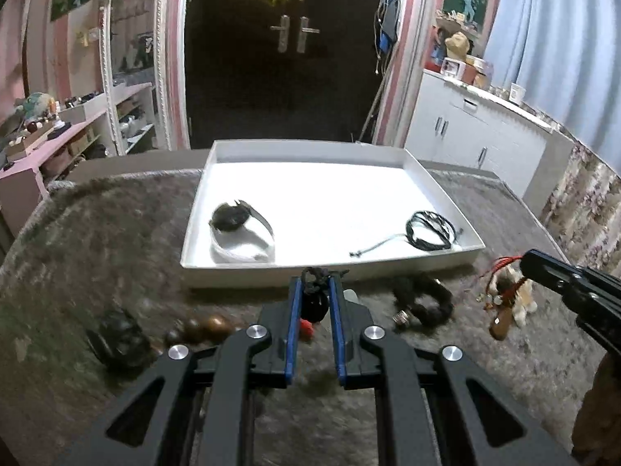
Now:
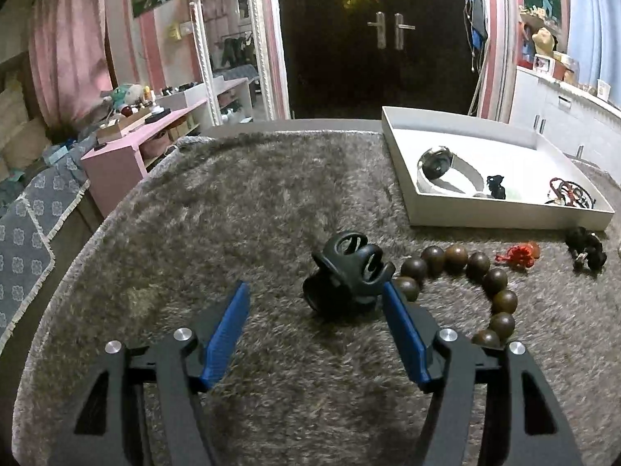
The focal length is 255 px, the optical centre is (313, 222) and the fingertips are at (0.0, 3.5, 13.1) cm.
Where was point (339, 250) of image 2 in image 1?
[106, 323]
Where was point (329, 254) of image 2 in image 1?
[101, 326]
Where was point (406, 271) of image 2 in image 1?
[167, 340]
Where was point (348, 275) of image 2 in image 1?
[110, 345]
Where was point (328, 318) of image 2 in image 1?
[115, 372]
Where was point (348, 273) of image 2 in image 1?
[110, 344]
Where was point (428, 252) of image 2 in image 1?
[187, 323]
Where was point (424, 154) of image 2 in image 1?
[217, 210]
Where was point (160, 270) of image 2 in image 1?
[28, 324]
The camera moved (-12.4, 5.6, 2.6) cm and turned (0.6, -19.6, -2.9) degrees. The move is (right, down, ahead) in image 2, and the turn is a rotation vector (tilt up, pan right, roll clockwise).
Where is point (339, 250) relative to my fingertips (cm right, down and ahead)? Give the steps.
In image 1: (106, 323)
Lens distortion: too large to triangulate
Depth by eye ≈ 15.4 cm
Right of the camera = (x − centre x) × depth / focal length = (339 − 313) × 15.4 / 255 = 1.6 cm
Down from the camera = (y − centre y) × depth / focal length = (250 − 222) × 15.4 / 255 = 1.7 cm
From the fingertips = (right, down, depth) − fingertips = (1.6, 1.7, 15.4) − (0.0, 3.5, 13.1) = (1.6, -1.8, 2.3) cm
Would the fingertips close on that exact spot? no
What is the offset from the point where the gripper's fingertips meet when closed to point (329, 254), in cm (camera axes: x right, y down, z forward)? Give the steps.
In image 1: (101, 326)
Lens distortion: too large to triangulate
Depth by eye ≈ 15.0 cm
Right of the camera = (x − centre x) × depth / focal length = (329 − 313) × 15.0 / 255 = 0.9 cm
Down from the camera = (y − centre y) × depth / focal length = (254 − 222) × 15.0 / 255 = 1.9 cm
From the fingertips = (right, down, depth) − fingertips = (0.9, 1.9, 15.0) − (0.0, 3.5, 13.1) = (0.9, -1.6, 1.9) cm
Would the fingertips close on that exact spot? no
